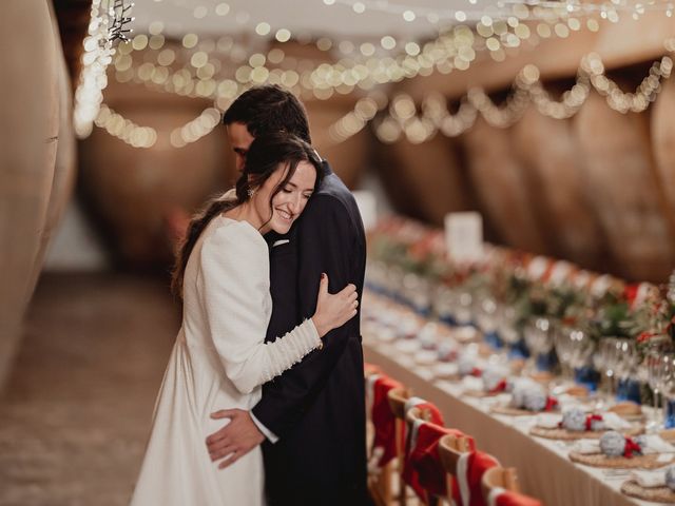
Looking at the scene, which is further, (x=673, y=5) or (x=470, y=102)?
(x=470, y=102)

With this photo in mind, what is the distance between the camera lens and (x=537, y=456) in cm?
344

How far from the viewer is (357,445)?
2912mm

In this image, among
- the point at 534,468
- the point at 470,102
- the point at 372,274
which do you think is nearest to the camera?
the point at 534,468

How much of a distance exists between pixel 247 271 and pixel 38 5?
86cm

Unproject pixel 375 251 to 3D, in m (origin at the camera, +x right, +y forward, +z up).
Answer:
(0.34, 8.85, 0.01)

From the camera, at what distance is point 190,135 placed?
14391mm

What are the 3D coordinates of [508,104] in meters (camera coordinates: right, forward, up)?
(1.71, 10.08, 1.47)

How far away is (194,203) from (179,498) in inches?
489

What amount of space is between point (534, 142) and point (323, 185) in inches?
291

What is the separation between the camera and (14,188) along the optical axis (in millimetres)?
2252

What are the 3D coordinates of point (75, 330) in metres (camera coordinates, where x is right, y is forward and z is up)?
(-2.73, 10.55, -0.81)

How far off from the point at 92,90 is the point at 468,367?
3.60m

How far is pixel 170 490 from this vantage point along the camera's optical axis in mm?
2732

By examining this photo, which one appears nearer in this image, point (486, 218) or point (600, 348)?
point (600, 348)

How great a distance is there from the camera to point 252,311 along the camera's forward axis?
8.72 ft

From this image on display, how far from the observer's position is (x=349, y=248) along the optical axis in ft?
9.26

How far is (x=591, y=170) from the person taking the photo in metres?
8.76

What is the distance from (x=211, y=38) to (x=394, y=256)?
5398 millimetres

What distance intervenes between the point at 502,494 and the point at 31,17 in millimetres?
1572

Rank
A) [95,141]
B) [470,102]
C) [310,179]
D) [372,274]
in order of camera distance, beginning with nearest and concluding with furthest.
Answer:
1. [310,179]
2. [372,274]
3. [470,102]
4. [95,141]

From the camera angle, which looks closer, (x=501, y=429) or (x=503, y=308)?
(x=501, y=429)

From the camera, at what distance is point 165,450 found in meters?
2.77
